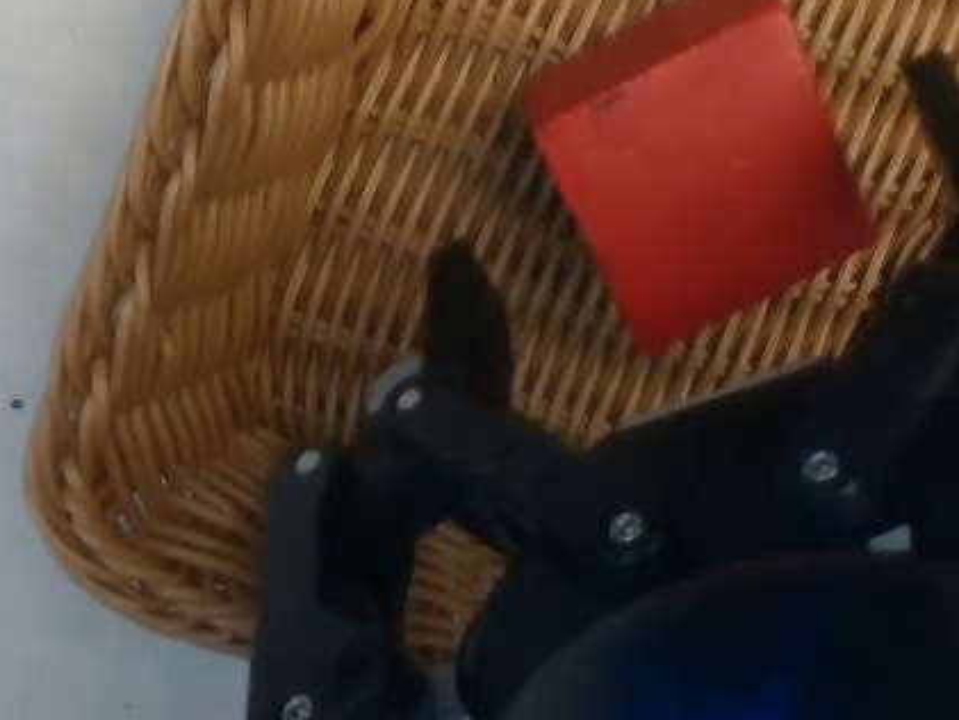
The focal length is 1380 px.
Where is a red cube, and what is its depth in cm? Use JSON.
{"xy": [700, 156], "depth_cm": 25.5}
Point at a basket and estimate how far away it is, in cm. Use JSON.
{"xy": [192, 242], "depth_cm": 26.8}
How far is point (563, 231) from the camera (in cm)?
31.0
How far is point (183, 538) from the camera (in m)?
0.289
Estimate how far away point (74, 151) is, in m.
0.310
